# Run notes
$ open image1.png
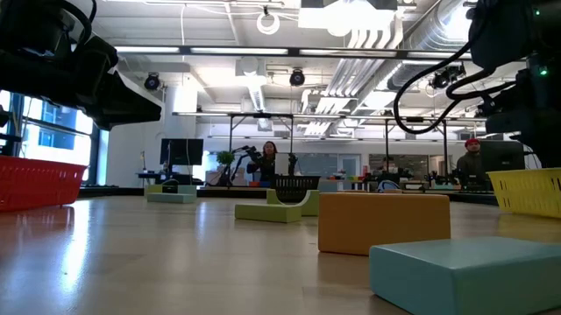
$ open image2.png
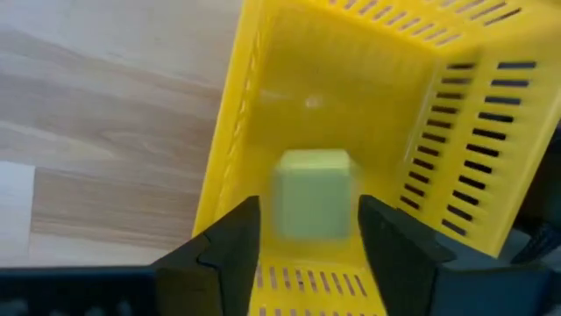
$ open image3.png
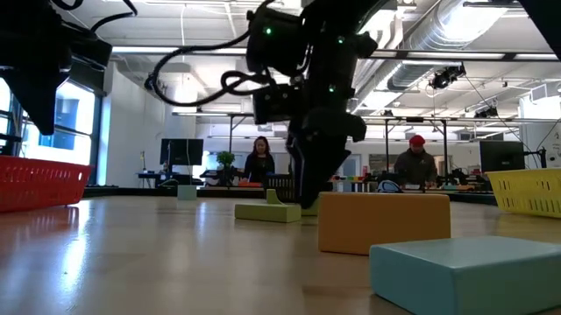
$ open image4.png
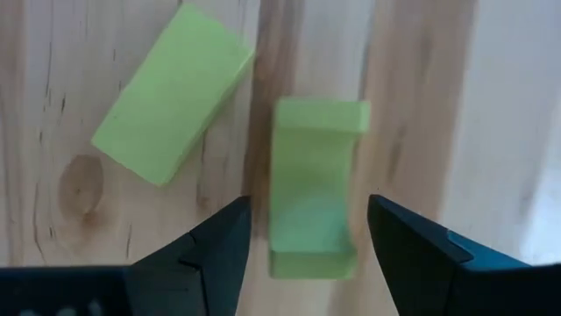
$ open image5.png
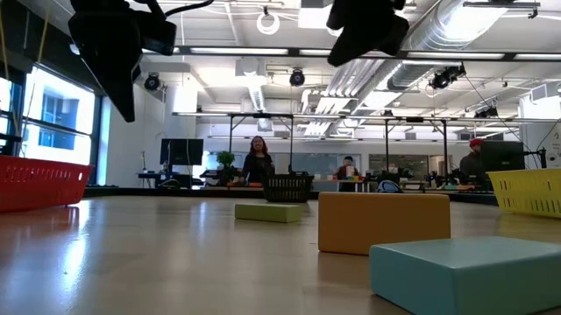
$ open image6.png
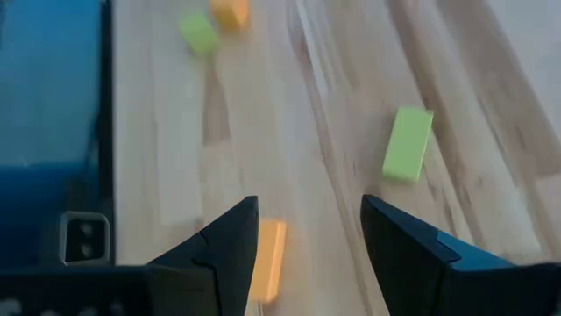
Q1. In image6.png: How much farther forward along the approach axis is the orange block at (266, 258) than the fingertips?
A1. Approx. 0.082 metres.

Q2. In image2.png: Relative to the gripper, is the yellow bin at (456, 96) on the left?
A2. No.

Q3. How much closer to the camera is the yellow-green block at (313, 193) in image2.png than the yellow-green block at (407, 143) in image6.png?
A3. 0.130 metres.

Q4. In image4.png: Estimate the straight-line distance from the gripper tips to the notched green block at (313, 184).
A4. Approx. 0.010 metres.

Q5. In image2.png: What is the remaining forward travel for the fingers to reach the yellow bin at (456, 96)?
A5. Approx. 0.043 metres.

